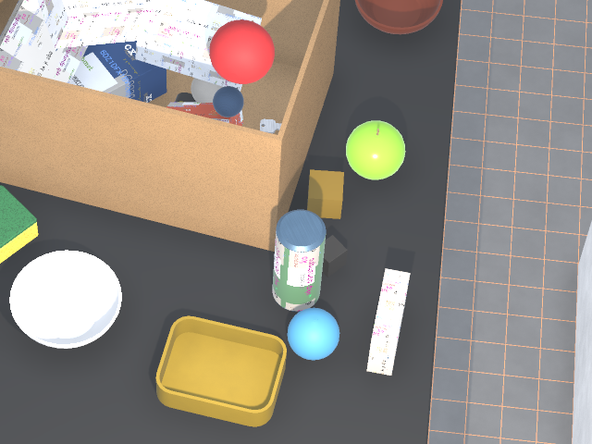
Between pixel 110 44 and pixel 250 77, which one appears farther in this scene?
pixel 110 44

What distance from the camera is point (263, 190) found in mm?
2222

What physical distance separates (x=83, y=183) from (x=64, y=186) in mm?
29

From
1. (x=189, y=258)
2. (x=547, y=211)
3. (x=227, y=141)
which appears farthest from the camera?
(x=547, y=211)

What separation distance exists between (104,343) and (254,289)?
17.9 cm

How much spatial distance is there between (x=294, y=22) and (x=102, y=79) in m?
0.232

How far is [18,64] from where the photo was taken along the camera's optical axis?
2.306 m

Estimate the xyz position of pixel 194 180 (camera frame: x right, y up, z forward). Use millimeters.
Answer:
(-110, 45, 2244)

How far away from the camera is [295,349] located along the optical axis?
2221 millimetres

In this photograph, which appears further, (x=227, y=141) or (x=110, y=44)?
(x=110, y=44)

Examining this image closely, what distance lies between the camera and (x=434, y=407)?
3.007m

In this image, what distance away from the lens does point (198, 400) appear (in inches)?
85.87

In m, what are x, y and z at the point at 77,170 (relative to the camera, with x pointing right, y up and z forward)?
(-0.243, 0.057, 2.291)

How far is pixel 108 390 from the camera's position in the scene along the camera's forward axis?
87.36 inches

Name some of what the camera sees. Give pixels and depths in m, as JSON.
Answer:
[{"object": "box", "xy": [186, 37], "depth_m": 2.286}, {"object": "tray", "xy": [221, 371], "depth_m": 2.234}]

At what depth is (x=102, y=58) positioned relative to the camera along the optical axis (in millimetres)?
2376

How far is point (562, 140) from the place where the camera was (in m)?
3.271

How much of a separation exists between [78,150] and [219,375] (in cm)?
29.0
